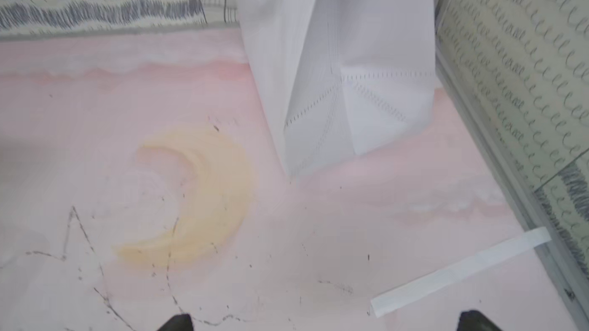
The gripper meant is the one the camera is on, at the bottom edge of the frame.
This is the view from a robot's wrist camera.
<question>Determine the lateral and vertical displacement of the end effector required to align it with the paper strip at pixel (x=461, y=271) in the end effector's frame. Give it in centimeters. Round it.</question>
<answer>right by 13, then down by 12</answer>
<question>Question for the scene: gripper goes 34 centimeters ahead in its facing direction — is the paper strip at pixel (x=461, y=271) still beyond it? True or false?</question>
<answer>false</answer>
